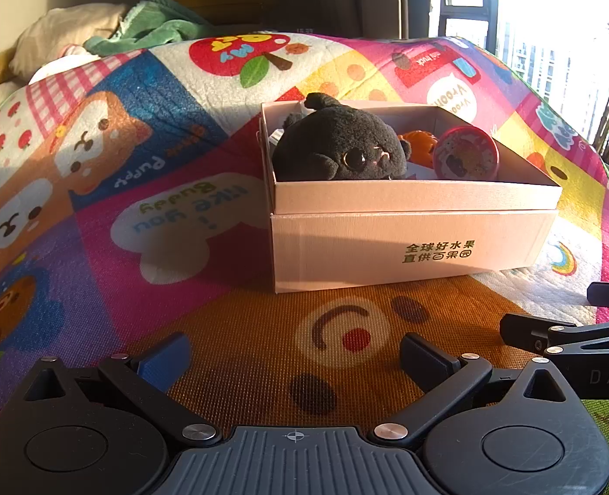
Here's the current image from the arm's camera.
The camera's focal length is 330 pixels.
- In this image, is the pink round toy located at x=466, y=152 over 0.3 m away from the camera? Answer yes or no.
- No.
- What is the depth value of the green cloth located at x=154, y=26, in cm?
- Maybe 65.6 cm.
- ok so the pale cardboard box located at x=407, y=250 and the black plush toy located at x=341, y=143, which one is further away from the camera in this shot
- The more distant is the pale cardboard box.
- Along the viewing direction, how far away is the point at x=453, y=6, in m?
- It's about 2.154 m away.
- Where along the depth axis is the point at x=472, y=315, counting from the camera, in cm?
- 17.5 cm.
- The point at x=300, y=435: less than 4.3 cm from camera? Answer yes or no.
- No.
